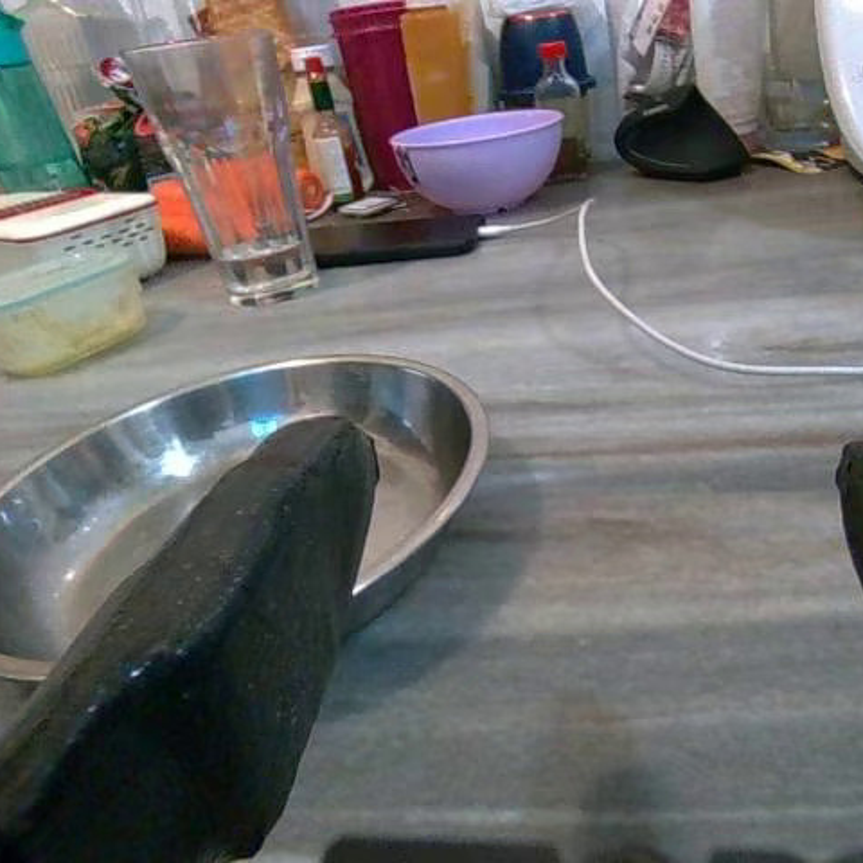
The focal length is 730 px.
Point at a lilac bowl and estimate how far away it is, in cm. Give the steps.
Location: (477, 162)
Edges: (405, 172), (556, 155)
Apparent span = √((556 - 405)² + (172 - 155)²) = 152 px
Physical span ≈ 12.1 cm
Depth = focal length × physical span / apparent span = 730 × 12.1 / 152 = 58.1 cm
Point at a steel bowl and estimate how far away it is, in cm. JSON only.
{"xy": [90, 511], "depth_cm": 24.7}
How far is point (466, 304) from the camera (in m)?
0.419
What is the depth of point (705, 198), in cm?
54.7
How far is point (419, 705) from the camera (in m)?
0.177
